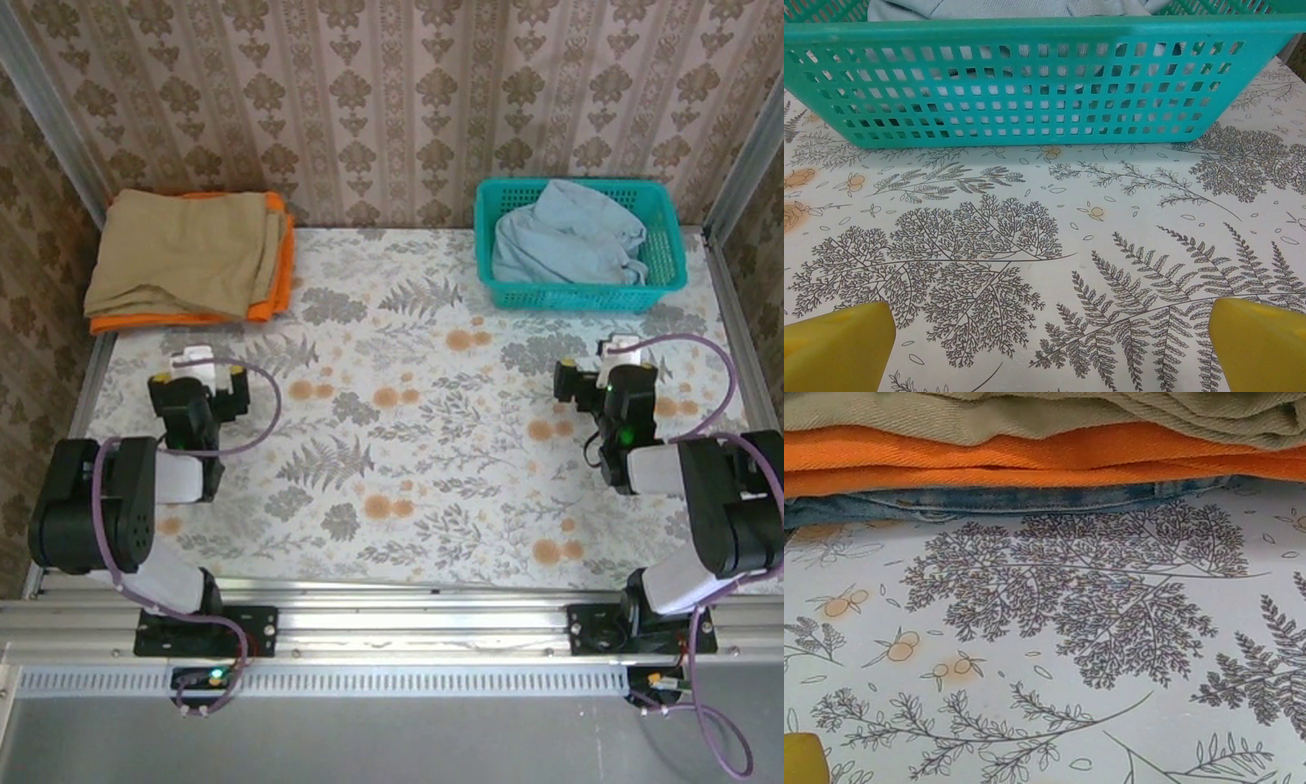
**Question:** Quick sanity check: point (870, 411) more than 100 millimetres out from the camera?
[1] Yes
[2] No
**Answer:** 1

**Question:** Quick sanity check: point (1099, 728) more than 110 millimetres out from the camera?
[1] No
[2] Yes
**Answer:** 2

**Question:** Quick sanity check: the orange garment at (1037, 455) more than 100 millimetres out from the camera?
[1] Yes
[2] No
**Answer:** 1

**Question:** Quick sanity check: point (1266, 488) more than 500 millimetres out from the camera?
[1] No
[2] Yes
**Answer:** 1

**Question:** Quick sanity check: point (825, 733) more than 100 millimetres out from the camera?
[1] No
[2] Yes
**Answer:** 2

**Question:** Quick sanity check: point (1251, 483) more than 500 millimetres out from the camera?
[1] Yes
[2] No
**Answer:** 2

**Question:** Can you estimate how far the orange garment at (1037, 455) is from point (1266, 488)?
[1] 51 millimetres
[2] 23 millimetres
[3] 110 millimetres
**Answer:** 3

